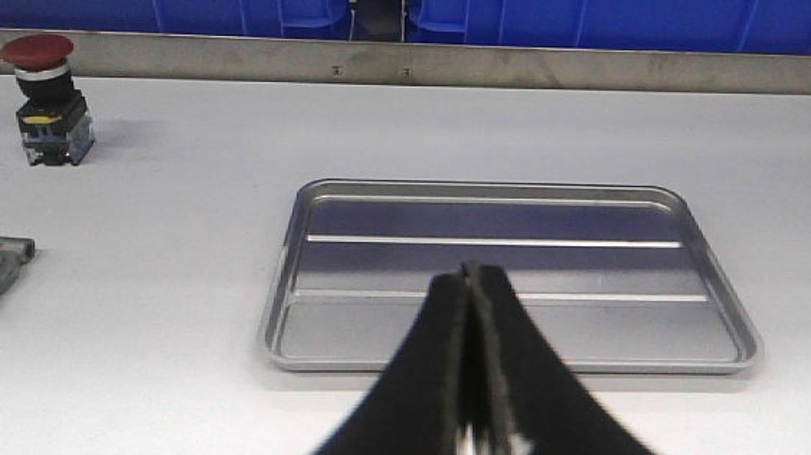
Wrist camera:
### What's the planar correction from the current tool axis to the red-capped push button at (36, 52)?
Left 10.0 inches and down 1.4 inches

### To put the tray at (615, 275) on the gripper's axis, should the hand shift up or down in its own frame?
Down

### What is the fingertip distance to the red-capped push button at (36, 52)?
About 16.0 inches

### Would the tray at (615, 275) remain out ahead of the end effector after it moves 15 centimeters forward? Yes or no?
Yes

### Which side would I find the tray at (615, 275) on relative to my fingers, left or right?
Right

